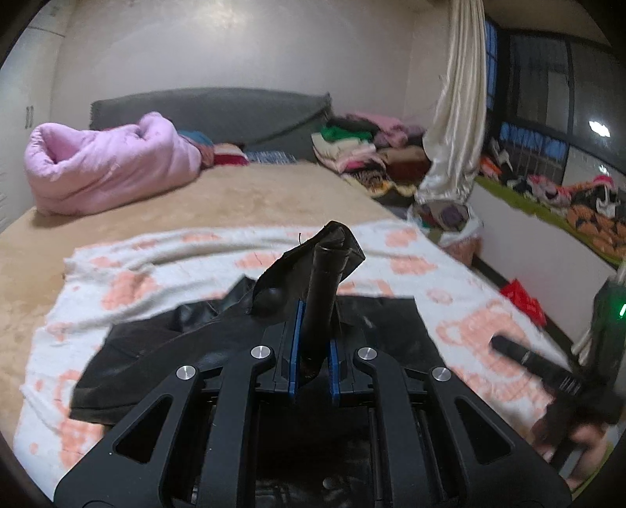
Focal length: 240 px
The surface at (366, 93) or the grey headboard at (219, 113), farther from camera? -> the surface at (366, 93)
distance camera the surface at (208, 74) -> about 1.53 m
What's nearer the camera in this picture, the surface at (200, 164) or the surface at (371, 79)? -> the surface at (200, 164)
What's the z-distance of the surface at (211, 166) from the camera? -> about 1.34 m
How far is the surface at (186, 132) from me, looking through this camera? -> about 1.15 m
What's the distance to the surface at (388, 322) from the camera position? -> about 0.34 m
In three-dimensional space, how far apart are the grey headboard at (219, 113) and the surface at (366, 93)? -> about 1.43 m
